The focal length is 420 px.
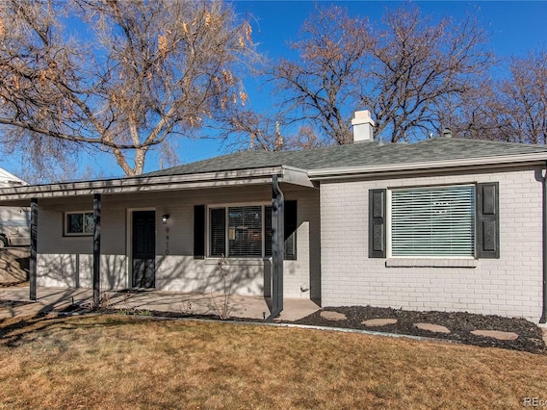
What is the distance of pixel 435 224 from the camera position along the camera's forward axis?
7.16 meters

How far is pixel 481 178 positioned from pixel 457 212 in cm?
66

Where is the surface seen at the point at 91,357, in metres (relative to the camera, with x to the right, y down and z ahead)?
(-2.13, 1.78, 4.94)

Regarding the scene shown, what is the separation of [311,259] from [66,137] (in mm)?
5284

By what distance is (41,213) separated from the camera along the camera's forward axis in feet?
40.3

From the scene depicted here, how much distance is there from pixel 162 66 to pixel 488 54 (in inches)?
624

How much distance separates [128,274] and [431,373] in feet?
28.5

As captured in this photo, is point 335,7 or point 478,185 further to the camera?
point 335,7

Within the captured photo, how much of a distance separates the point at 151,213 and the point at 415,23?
15.6m

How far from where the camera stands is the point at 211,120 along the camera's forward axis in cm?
1546

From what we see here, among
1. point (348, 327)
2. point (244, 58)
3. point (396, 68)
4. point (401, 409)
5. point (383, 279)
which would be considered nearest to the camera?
point (401, 409)

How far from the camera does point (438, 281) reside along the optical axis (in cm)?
702

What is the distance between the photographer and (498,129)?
20.7 m

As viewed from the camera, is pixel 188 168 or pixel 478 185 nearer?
pixel 478 185

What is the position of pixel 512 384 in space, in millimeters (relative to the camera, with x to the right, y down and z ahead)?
(2249, 1687, 3929)

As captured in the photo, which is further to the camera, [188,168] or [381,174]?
[188,168]

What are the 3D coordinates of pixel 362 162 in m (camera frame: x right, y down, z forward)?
(1.69, -0.81, 7.95)

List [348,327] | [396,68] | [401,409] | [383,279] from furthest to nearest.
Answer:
1. [396,68]
2. [383,279]
3. [348,327]
4. [401,409]

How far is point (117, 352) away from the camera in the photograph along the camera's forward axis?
5.10 m

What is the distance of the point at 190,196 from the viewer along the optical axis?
1017 cm

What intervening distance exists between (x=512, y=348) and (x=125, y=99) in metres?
6.06

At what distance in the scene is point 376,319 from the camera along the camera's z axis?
6.65m

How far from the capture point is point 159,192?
10.3 metres
